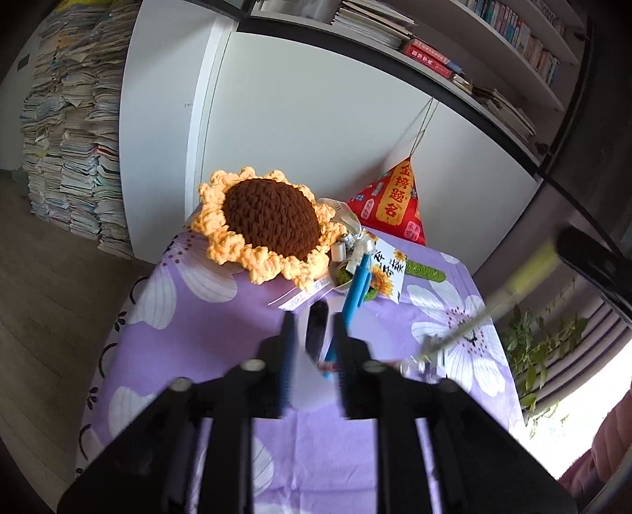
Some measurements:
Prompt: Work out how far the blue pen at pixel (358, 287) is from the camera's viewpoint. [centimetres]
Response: About 18 cm from the camera.

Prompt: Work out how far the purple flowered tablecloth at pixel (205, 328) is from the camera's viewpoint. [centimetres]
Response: About 22 cm from the camera.

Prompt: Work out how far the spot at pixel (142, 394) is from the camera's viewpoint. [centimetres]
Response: About 15 cm from the camera.

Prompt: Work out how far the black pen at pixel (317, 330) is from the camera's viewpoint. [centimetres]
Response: About 16 cm from the camera.

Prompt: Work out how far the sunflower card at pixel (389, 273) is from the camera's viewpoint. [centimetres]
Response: About 34 cm from the camera.

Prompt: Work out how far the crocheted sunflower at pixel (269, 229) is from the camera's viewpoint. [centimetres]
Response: About 27 cm from the camera.

